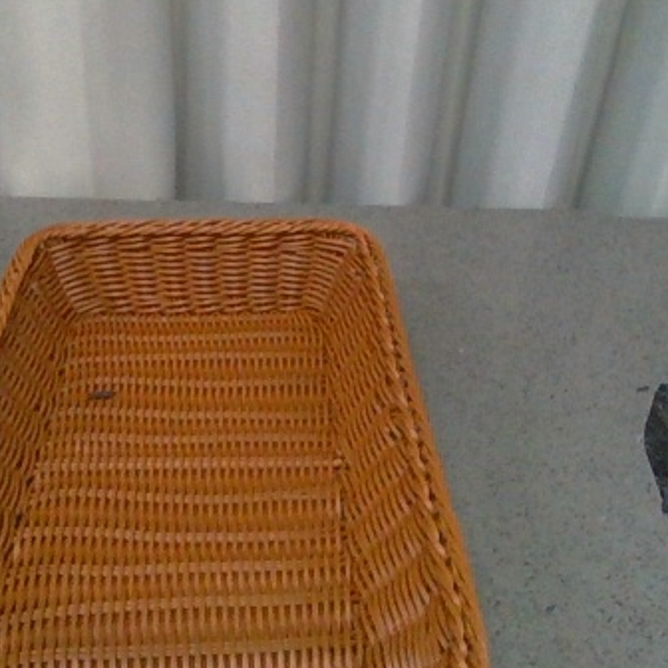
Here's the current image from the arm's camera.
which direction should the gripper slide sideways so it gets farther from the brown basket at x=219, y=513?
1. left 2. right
2
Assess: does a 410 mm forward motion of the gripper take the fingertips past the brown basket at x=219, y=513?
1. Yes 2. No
1
